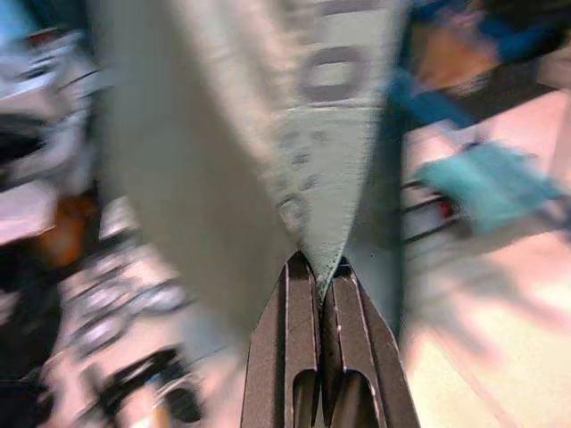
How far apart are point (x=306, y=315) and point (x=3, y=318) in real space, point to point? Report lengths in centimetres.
114.0

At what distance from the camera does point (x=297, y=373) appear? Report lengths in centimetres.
6.5

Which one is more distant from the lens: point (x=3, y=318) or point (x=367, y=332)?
point (x=3, y=318)

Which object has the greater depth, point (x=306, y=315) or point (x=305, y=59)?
point (x=305, y=59)

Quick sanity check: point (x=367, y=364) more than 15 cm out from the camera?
No.

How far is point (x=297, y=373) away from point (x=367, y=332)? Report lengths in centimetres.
1.7

